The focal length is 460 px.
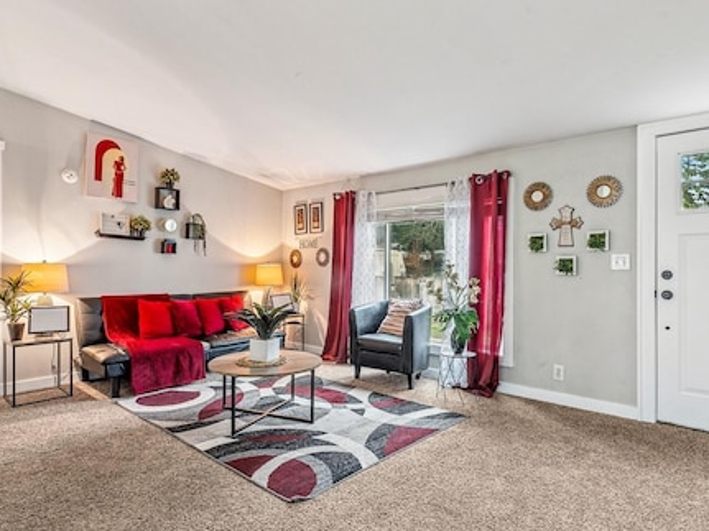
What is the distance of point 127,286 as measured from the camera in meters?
4.89

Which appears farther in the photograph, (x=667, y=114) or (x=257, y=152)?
(x=257, y=152)

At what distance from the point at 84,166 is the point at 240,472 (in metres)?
3.62

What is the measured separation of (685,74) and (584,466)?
2.34 metres

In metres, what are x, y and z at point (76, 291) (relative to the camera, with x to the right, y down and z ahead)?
(-2.73, 0.26, 4.55)

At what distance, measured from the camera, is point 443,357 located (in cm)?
423

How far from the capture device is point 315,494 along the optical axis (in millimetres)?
2269

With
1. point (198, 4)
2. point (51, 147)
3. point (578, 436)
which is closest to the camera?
point (198, 4)

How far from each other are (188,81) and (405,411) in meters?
3.03

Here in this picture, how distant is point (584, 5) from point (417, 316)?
9.00 ft

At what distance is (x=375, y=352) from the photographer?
438 centimetres

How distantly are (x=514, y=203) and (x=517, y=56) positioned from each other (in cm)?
163

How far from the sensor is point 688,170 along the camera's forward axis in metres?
3.19

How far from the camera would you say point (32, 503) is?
7.24ft

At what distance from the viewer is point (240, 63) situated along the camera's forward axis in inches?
123

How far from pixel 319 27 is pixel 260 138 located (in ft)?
6.57

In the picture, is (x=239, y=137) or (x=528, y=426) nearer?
(x=528, y=426)

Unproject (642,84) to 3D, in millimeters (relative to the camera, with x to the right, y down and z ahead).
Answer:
(1772, -1112, 2795)

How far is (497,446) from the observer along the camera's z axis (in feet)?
9.47

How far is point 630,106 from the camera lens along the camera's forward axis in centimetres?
308

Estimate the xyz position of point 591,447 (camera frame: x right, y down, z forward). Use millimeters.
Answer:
(1493, 1150, 2858)

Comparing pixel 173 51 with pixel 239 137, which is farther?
pixel 239 137

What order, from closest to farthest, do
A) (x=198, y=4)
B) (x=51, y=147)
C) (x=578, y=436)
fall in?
(x=198, y=4) → (x=578, y=436) → (x=51, y=147)
